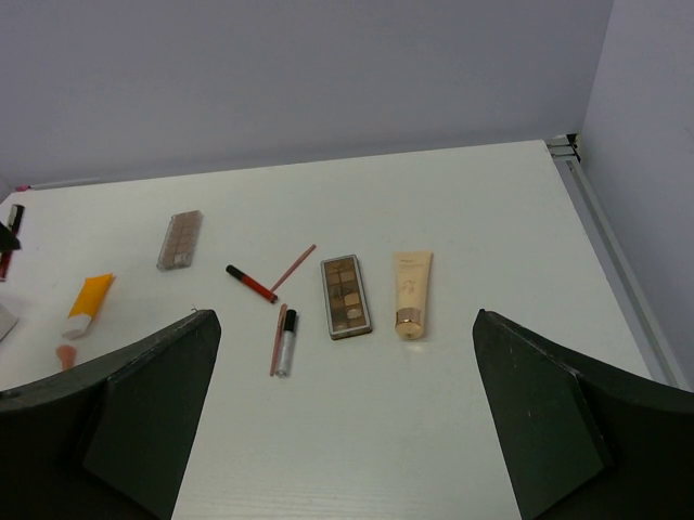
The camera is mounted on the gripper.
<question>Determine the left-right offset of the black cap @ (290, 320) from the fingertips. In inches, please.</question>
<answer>left 2.7 in</answer>
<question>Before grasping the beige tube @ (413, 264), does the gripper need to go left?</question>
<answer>nope</answer>
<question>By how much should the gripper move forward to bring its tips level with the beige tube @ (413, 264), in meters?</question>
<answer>0.282 m</answer>
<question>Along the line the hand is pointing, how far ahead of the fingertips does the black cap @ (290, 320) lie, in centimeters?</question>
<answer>21.3 cm</answer>
